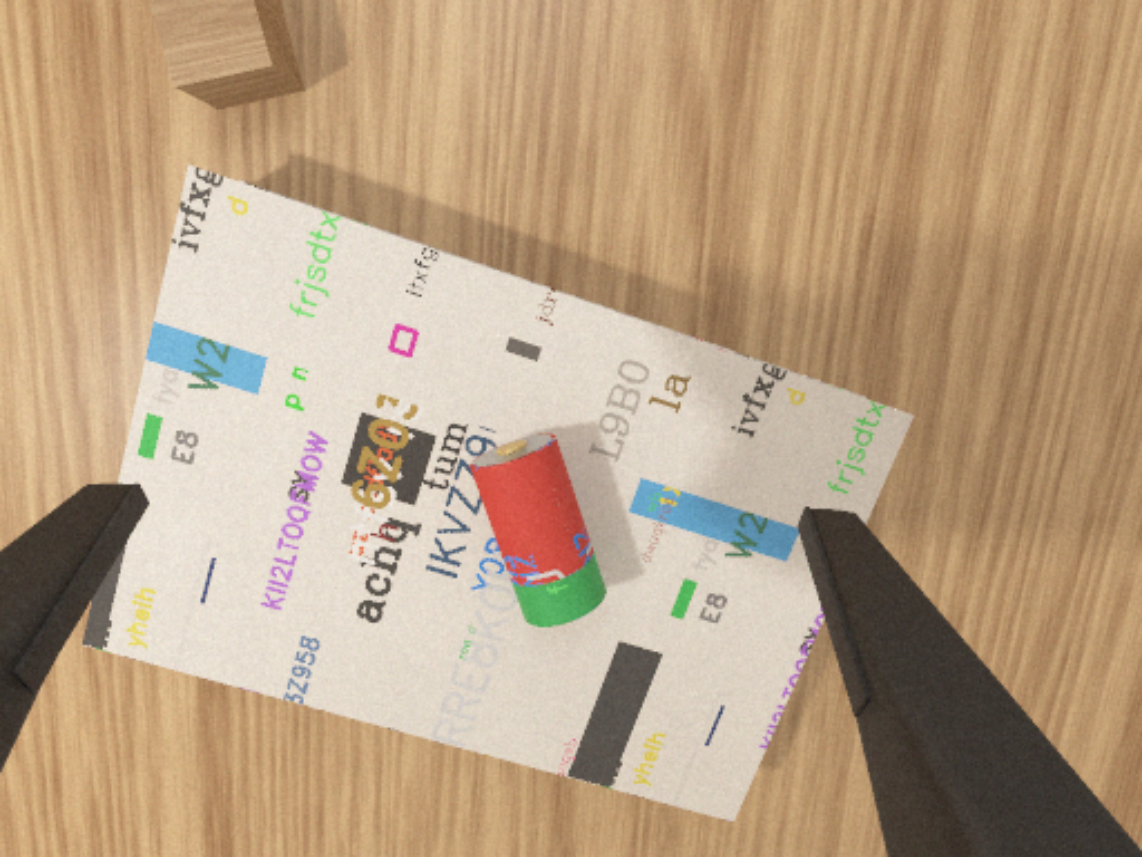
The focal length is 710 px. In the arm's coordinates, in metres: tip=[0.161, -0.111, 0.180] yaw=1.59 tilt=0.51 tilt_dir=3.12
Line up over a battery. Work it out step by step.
Battery: at (540, 530)
Going straight down, the gripper lands at: (512, 379)
Offset right in the image ≈ 0.009 m
Offset up in the image ≈ -0.037 m
Image right, in the arm's axes = (cos(yaw), sin(yaw)) = (cos(1.59), sin(1.59)) = (-0.019, 1.000)
Image up, in the arm's axes = (-sin(yaw), cos(yaw)) = (-1.000, -0.019)
Move = offset right × image right + offset up × image up = 0.009 × (-0.019, 1.000) + (-0.037) × (-1.000, -0.019) = (0.037, 0.010) m
Target = tip + move = (0.161, -0.111) + (0.037, 0.010) = (0.198, -0.101) m
Length of the move = √(0.037² + 0.010²) = 0.038 m
Lined up before moving (within 0.02 m)? 0.038 ≥ 0.02, so no
